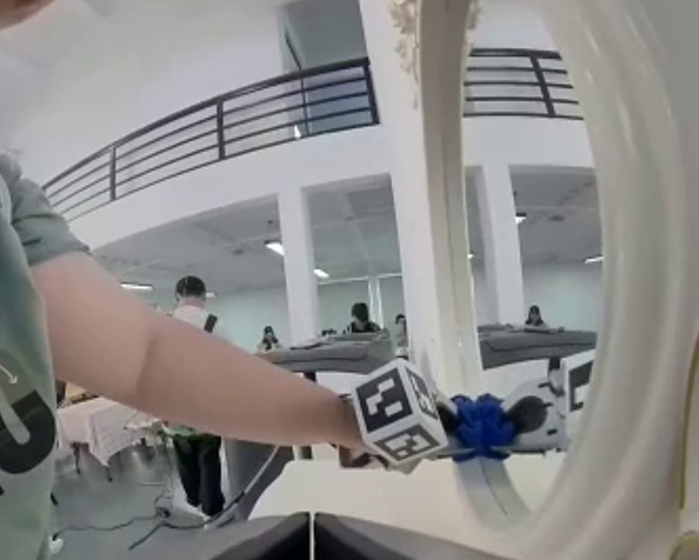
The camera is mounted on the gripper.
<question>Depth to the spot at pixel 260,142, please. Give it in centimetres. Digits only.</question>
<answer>283.1</answer>
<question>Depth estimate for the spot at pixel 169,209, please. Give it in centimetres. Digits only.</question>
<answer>280.1</answer>
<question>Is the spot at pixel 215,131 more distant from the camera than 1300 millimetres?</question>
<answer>Yes.</answer>
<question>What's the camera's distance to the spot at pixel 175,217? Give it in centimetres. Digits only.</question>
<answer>278.4</answer>
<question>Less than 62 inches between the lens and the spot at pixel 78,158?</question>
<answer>No.</answer>
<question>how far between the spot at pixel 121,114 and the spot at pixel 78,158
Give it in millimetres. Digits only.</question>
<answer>763</answer>
